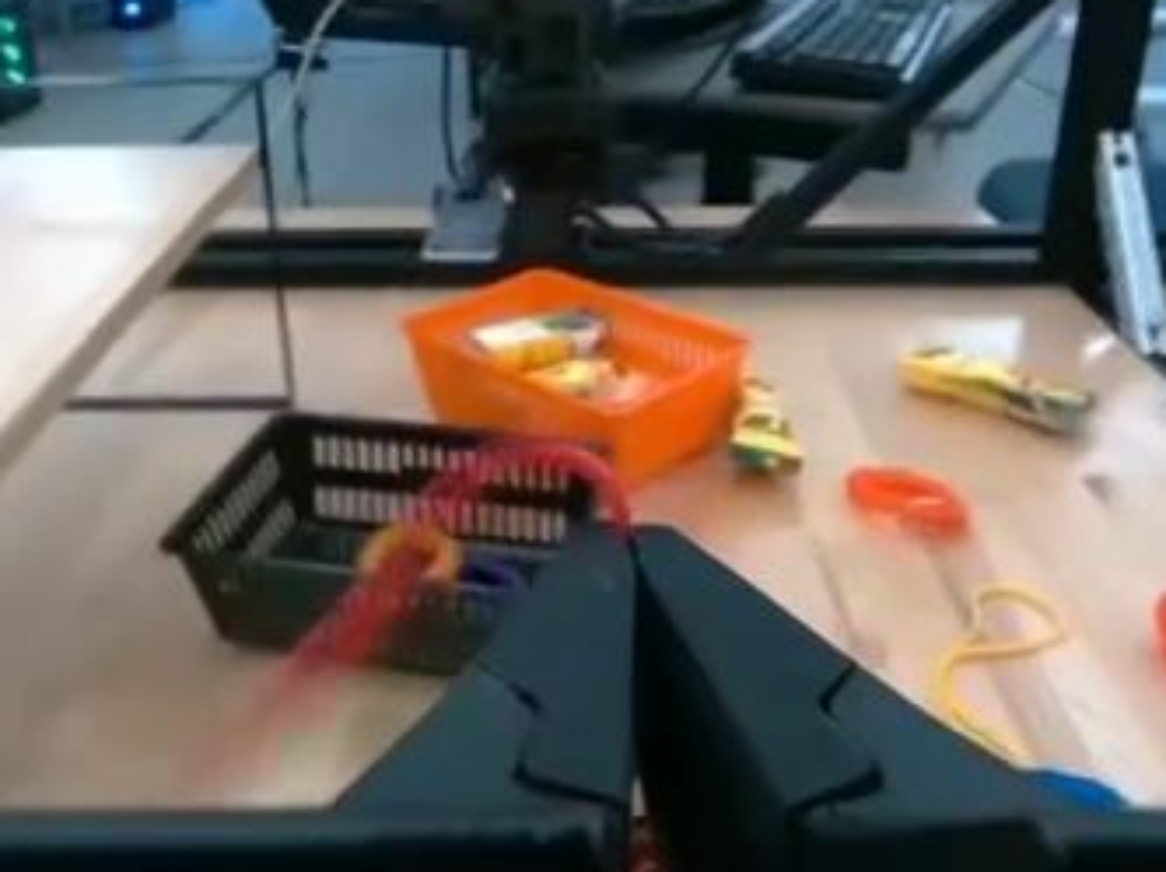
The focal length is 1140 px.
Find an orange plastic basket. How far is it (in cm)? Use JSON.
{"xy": [649, 436], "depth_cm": 53.7}
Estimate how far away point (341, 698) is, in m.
0.43
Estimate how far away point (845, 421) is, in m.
0.61
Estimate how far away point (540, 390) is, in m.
0.53
